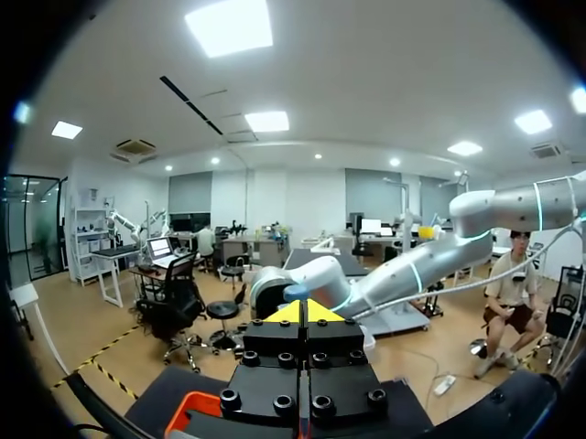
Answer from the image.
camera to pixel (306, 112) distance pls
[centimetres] About 236.9 centimetres.
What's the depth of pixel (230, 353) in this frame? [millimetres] About 1407 millimetres.
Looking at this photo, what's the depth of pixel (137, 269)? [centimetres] About 126.1 centimetres.
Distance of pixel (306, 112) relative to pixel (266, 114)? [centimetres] About 54.7 centimetres.
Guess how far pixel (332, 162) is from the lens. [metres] About 4.505 metres.
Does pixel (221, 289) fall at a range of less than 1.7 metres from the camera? No.
